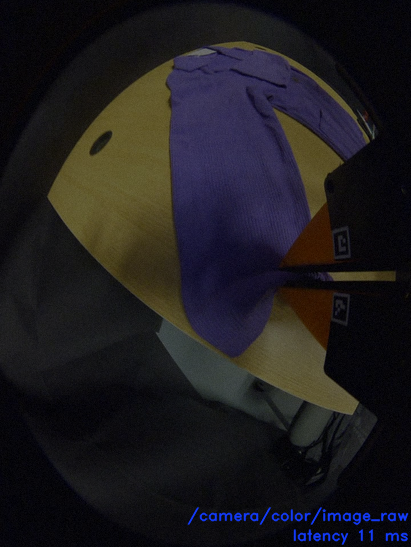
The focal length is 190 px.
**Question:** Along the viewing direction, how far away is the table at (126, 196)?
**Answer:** Seen from the camera, the table at (126, 196) lies at a depth of 6.8 inches.

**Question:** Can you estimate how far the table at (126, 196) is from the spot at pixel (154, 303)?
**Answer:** A string stretched from the spot at pixel (154, 303) to the table at (126, 196) would measure 4.9 inches.

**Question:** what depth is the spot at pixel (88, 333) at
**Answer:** The distance from the camera to the spot at pixel (88, 333) is 18.9 inches.

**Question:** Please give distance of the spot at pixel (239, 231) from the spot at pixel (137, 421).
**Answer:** As the crow flies, the spot at pixel (239, 231) to the spot at pixel (137, 421) is 24.9 inches.

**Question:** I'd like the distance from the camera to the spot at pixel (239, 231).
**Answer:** The camera depth at the spot at pixel (239, 231) is 6.0 inches.

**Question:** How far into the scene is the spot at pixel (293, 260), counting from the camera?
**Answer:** From the lens, the spot at pixel (293, 260) is about 4.4 inches away.

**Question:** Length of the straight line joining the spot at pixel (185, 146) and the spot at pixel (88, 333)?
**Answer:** The Euclidean distance from the spot at pixel (185, 146) to the spot at pixel (88, 333) measures 25.0 inches.

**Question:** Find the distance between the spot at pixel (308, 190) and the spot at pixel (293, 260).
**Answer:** distance from the spot at pixel (308, 190) to the spot at pixel (293, 260) is roughly 4.5 inches

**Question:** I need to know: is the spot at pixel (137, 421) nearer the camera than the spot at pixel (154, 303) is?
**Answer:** No

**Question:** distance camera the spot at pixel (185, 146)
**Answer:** Measured from the camera, the spot at pixel (185, 146) is 6.9 inches away.

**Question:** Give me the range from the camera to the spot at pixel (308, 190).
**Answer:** The camera depth at the spot at pixel (308, 190) is 6.3 inches.

